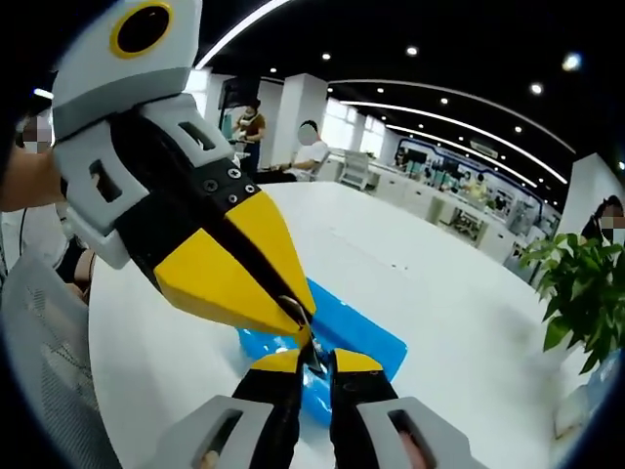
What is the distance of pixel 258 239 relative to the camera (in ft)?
0.224

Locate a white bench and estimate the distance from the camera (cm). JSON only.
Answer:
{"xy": [444, 283], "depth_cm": 43.5}

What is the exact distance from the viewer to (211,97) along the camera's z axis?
298.5cm

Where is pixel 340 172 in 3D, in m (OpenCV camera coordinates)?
(0.391, -1.202, 3.080)

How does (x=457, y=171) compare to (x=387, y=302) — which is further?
(x=457, y=171)

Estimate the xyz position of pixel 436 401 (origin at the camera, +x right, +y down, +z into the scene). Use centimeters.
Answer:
(15.9, 20.1, 18.0)

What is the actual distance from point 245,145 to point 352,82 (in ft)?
9.409

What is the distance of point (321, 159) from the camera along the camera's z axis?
2.273m

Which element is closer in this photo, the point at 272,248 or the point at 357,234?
the point at 272,248

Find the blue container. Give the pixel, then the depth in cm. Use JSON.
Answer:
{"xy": [366, 337], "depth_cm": 23.3}

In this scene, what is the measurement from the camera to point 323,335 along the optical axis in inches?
10.21

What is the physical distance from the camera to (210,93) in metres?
2.919

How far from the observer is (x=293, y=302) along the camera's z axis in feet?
0.232

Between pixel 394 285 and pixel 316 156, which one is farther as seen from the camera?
pixel 316 156

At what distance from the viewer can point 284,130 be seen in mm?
3610

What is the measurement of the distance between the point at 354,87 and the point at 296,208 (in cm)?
456.0

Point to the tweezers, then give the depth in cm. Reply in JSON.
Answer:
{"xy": [313, 353], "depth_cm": 8.8}

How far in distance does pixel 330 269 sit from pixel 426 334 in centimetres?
22.2

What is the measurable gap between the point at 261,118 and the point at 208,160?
108.96 inches

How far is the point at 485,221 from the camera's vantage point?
1.844 metres
